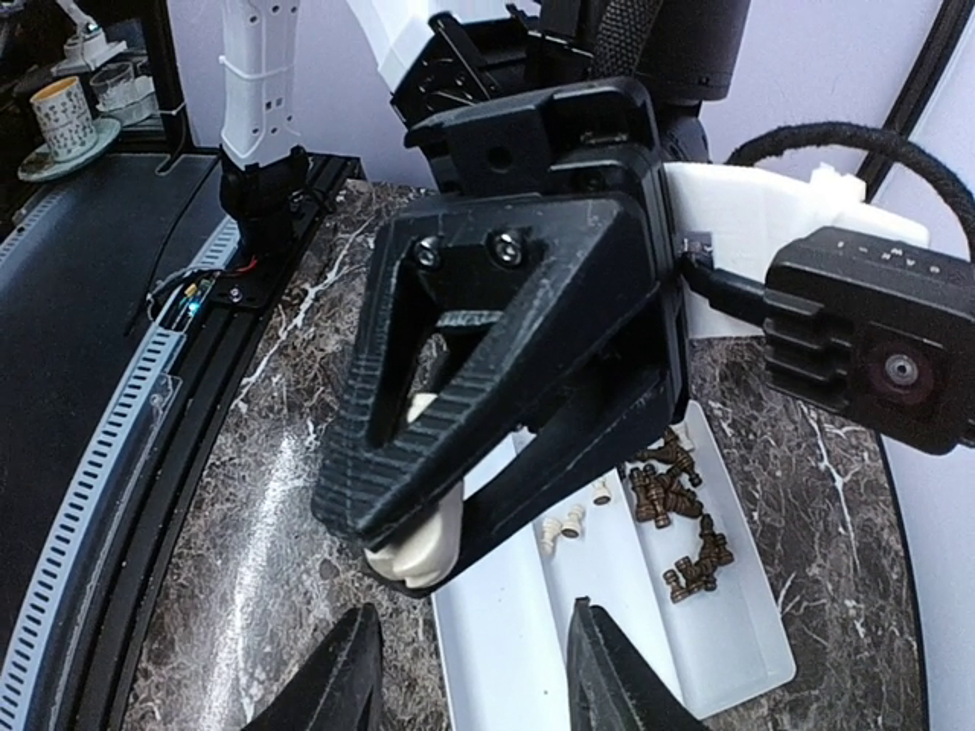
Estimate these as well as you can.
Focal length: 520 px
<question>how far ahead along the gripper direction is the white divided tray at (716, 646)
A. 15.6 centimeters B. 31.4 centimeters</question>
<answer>A</answer>
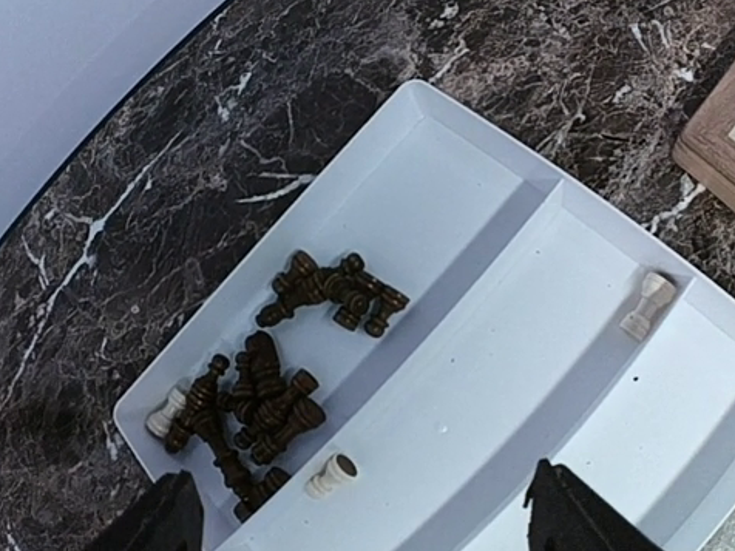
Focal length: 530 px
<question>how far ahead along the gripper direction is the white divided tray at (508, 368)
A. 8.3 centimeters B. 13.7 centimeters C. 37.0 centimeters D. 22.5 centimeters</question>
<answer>B</answer>
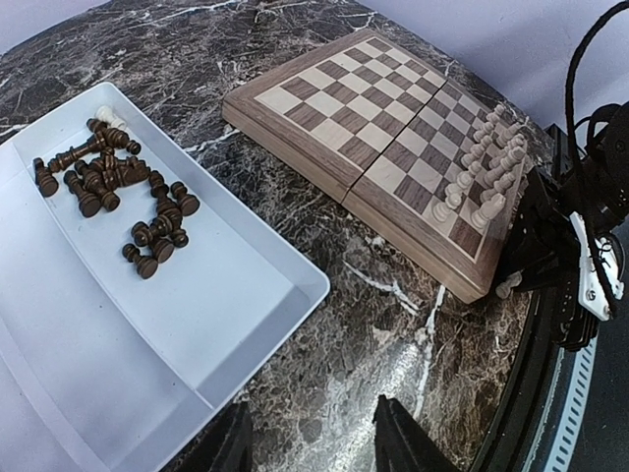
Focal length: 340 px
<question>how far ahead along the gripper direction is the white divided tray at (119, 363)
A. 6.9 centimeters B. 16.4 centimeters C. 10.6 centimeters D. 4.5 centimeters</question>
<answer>A</answer>
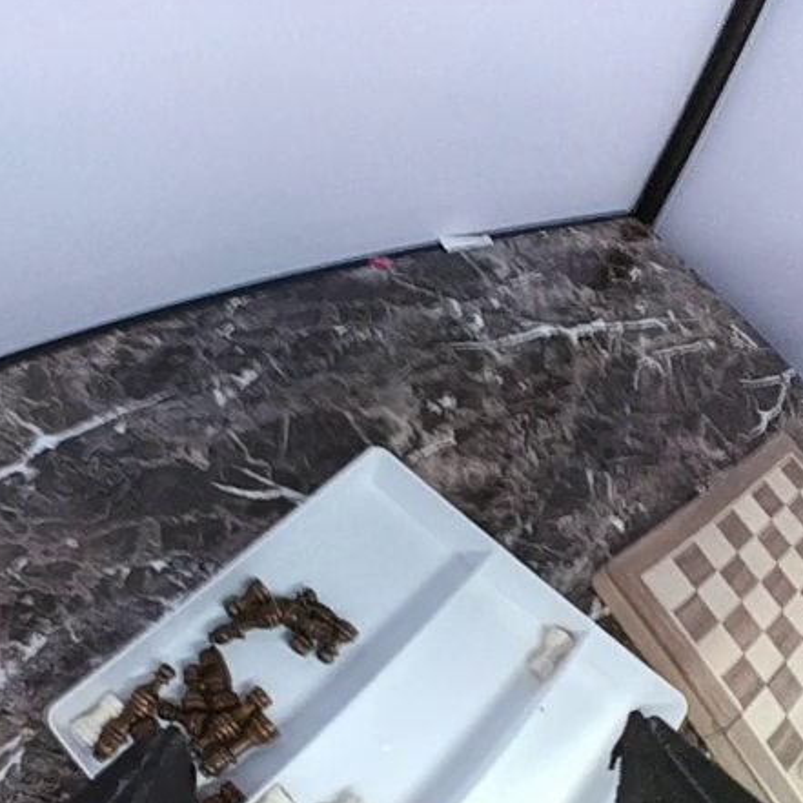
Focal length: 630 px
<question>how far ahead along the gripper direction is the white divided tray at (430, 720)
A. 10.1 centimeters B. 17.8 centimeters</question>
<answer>B</answer>
